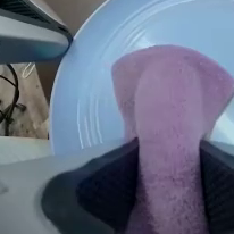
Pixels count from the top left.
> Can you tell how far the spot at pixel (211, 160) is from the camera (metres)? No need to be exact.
0.08 metres or so.
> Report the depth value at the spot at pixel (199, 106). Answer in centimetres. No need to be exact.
Somewhere near 10 centimetres.
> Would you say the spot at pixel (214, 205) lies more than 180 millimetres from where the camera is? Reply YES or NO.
NO
